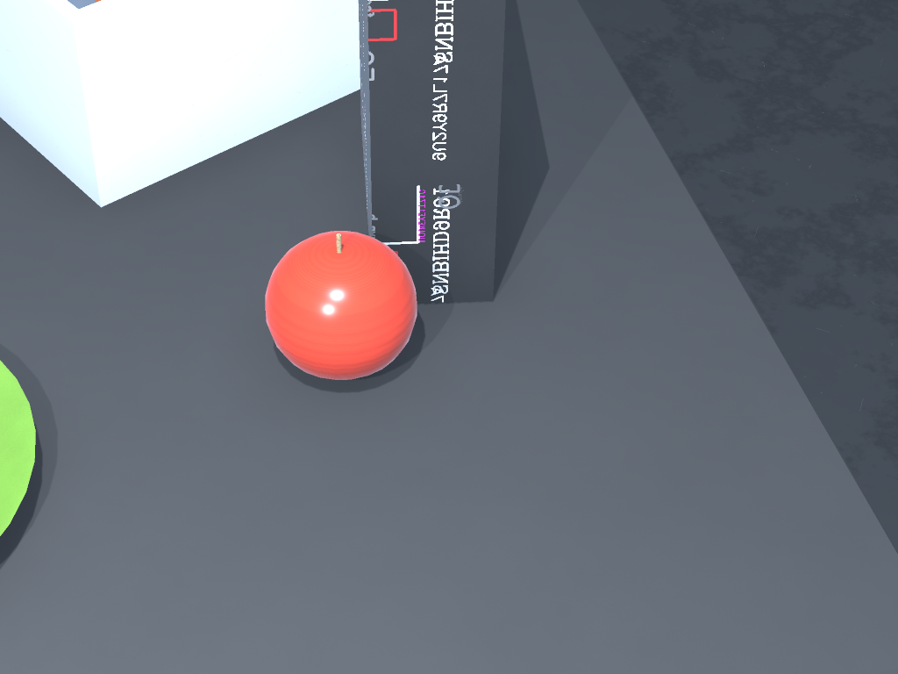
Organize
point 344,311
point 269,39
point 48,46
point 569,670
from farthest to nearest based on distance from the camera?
1. point 269,39
2. point 48,46
3. point 344,311
4. point 569,670

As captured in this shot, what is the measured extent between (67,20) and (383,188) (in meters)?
0.19

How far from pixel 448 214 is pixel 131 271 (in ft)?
0.59

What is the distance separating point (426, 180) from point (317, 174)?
15.3 centimetres

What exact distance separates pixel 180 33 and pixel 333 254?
18.7cm

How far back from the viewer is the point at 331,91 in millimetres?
1042

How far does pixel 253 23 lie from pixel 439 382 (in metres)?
0.25

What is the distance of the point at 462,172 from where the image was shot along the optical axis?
85.5 cm

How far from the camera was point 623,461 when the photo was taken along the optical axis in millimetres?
831

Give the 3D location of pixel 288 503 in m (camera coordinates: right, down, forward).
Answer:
(-0.074, 0.077, 0.808)

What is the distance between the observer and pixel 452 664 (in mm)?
741

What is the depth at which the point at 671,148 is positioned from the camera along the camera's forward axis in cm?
244.4

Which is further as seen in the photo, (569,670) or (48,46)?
(48,46)

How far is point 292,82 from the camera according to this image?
1.02m

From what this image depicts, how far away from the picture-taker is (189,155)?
99.3 cm

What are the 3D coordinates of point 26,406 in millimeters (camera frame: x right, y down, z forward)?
(-199, 33, 817)

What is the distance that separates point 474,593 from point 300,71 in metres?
0.38

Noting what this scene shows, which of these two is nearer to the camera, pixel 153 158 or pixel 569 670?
pixel 569 670

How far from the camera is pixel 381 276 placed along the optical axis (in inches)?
32.74

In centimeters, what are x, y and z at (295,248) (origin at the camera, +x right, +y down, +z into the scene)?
(-7.5, -4.3, 84.6)

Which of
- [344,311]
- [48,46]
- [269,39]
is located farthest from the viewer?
[269,39]

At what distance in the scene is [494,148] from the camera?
0.85 metres

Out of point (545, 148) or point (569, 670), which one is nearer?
point (569, 670)
